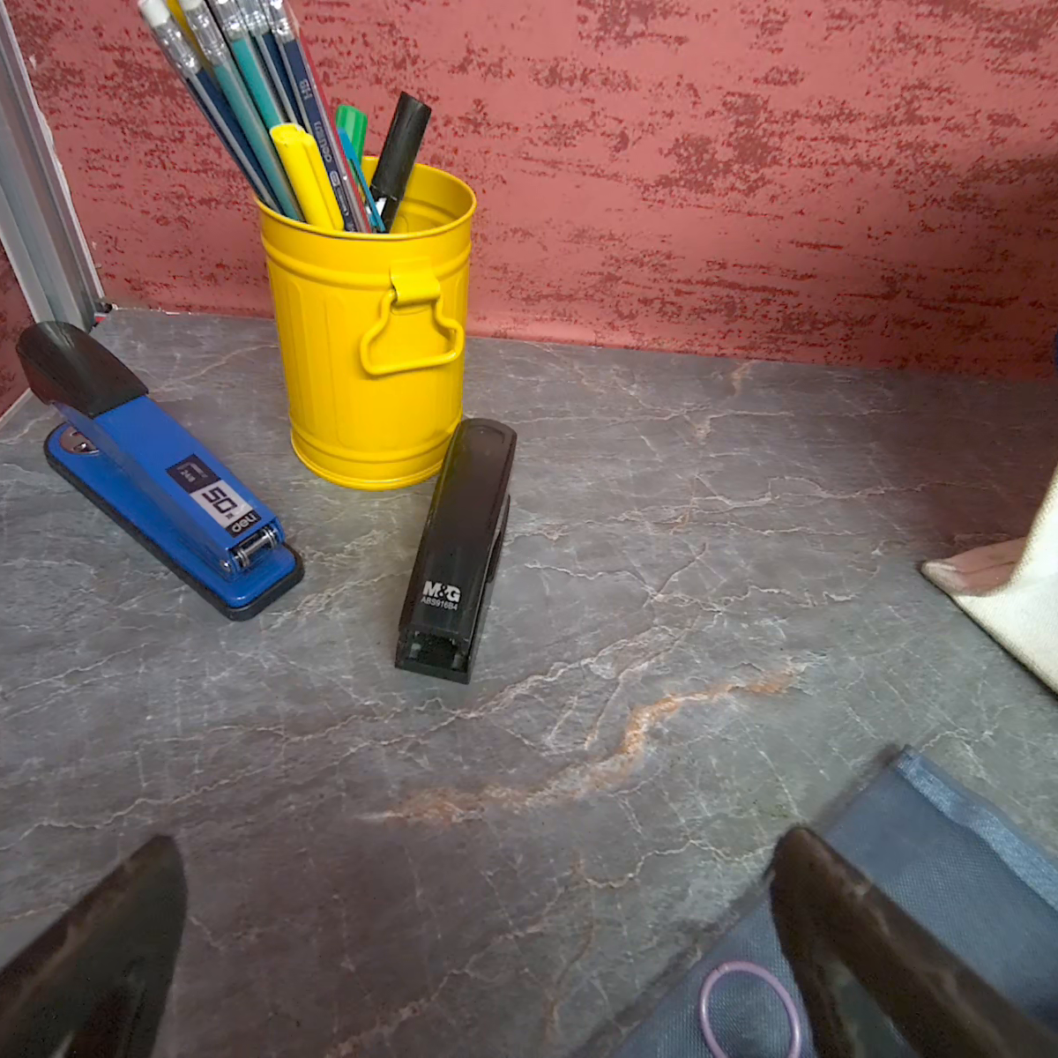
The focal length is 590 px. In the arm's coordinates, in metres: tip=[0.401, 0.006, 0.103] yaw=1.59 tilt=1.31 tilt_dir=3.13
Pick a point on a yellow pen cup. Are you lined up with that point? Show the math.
Yellow pen cup: pixel (372, 349)
Where the gripper would land if lowered straight down: (451, 1007)
Offset right in the picture: about -0.042 m
Offset up in the picture: about 0.190 m
Picture right, in the arm's axes = (cos(yaw), sin(yaw)) = (cos(1.59), sin(1.59)) = (-0.019, 1.000)
Picture up, in the arm's axes = (-sin(yaw), cos(yaw)) = (-1.000, -0.019)
Move = offset right * picture right + offset up * picture up = -0.042 * (-0.019, 1.000) + 0.190 * (-1.000, -0.019) = (-0.189, -0.046) m
Target = tip + move = (0.401, 0.006) + (-0.189, -0.046) = (0.212, -0.040) m
Distance to move = sqrt((-0.189)^2 + (-0.046)^2) = 0.195 m
Lined up (within 0.02 m)? 0.195 >= 0.02, so no
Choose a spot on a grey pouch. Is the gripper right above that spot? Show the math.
Grey pouch: pixel (967, 880)
Where the gripper would land if lowered straight down: (451, 1007)
Offset right in the picture: about 0.166 m
Offset up in the picture: about 0.032 m
Picture right, in the arm's axes = (cos(yaw), sin(yaw)) = (cos(1.59), sin(1.59)) = (-0.019, 1.000)
Picture up, in the arm's axes = (-sin(yaw), cos(yaw)) = (-1.000, -0.019)
Move = offset right * picture right + offset up * picture up = 0.166 * (-0.019, 1.000) + 0.032 * (-1.000, -0.019) = (-0.035, 0.165) m
Target = tip + move = (0.401, 0.006) + (-0.035, 0.165) = (0.366, 0.171) m
Distance to move = sqrt((-0.035)^2 + 0.165^2) = 0.169 m
Lined up (within 0.02 m)? 0.169 >= 0.02, so no
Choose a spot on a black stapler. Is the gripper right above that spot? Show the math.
Black stapler: pixel (456, 549)
Where the gripper would land if lowered straight down: (451, 1007)
Offset right in the picture: about -0.004 m
Offset up in the picture: about 0.119 m
Picture right, in the arm's axes = (cos(yaw), sin(yaw)) = (cos(1.59), sin(1.59)) = (-0.019, 1.000)
Picture up, in the arm's axes = (-sin(yaw), cos(yaw)) = (-1.000, -0.019)
Move = offset right * picture right + offset up * picture up = -0.004 * (-0.019, 1.000) + 0.119 * (-1.000, -0.019) = (-0.119, -0.006) m
Target = tip + move = (0.401, 0.006) + (-0.119, -0.006) = (0.282, 0.000) m
Distance to move = sqrt((-0.119)^2 + (-0.006)^2) = 0.119 m
Lined up (within 0.02 m)? 0.119 >= 0.02, so no
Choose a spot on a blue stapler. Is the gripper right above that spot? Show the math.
Blue stapler: pixel (162, 477)
Where the gripper would land if lowered straight down: (451, 1007)
Offset right in the picture: about -0.116 m
Offset up in the picture: about 0.142 m
Picture right, in the arm's axes = (cos(yaw), sin(yaw)) = (cos(1.59), sin(1.59)) = (-0.019, 1.000)
Picture up, in the arm's axes = (-sin(yaw), cos(yaw)) = (-1.000, -0.019)
Move = offset right * picture right + offset up * picture up = -0.116 * (-0.019, 1.000) + 0.142 * (-1.000, -0.019) = (-0.140, -0.119) m
Target = tip + move = (0.401, 0.006) + (-0.140, -0.119) = (0.261, -0.113) m
Distance to move = sqrt((-0.140)^2 + (-0.119)^2) = 0.184 m
Lined up (within 0.02 m)? 0.184 >= 0.02, so no
